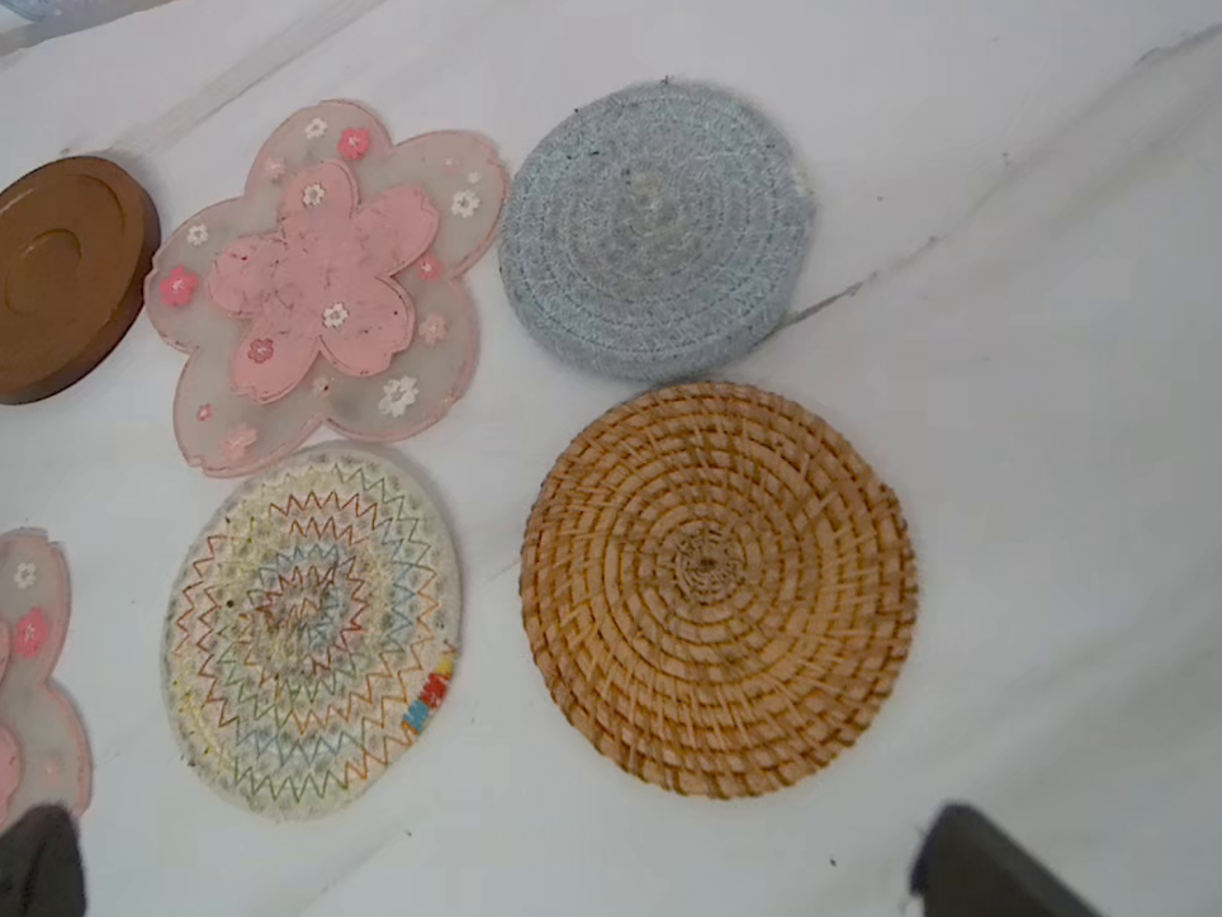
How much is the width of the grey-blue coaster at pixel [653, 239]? Around 103 mm across.
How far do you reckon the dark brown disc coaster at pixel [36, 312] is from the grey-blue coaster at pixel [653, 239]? About 260 mm, straight-line.
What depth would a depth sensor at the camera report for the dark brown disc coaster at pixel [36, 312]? Somewhere near 362 mm.
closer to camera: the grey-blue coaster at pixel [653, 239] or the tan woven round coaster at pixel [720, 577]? The tan woven round coaster, I think.
